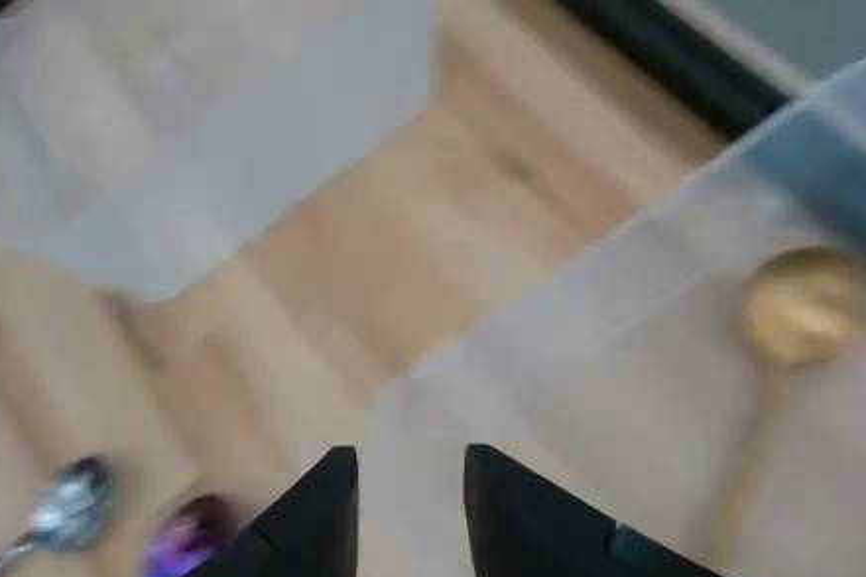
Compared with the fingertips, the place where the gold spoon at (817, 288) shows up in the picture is higher.
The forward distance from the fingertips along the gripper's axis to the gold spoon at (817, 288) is 10.6cm.
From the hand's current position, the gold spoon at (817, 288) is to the right.
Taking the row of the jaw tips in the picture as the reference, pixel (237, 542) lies below it.
